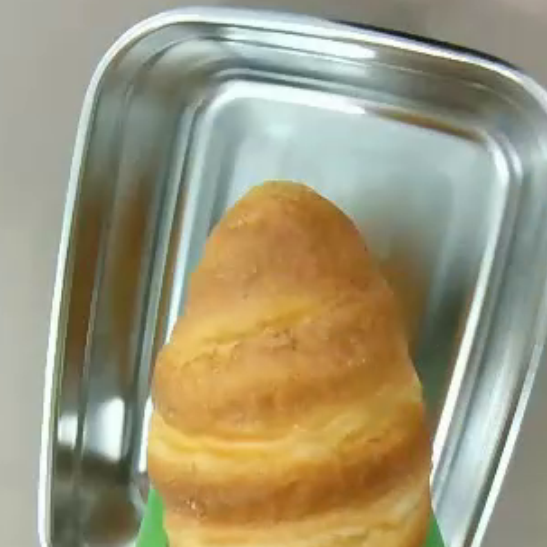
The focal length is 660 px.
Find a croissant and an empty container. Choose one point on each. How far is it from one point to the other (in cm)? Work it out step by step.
Croissant: at (289, 426), depth ≈ 10.2 cm
Empty container: at (259, 136), depth ≈ 19.5 cm
Difference across the image ≈ 7.5 cm
Depth difference = 19.5 − 10.2 = 9.3 cm
Straight-line distance = √(difference across the image² + depth difference²) = √(7.5² + 9.3²) = 11.9 cm
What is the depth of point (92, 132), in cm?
15.4
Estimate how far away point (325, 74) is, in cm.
17.5
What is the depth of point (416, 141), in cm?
18.7
